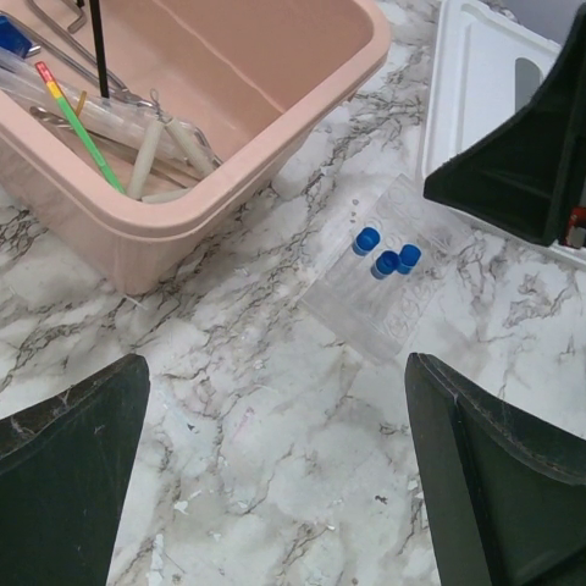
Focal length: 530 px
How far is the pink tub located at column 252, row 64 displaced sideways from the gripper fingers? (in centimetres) The lateral offset of the pink tub located at column 252, row 64 from the gripper fingertips is 2.9 centimetres to the left.
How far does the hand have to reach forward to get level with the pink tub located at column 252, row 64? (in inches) In the pointing direction, the distance still to close between the jaws and the pink tub located at column 252, row 64 is 11.6 inches.
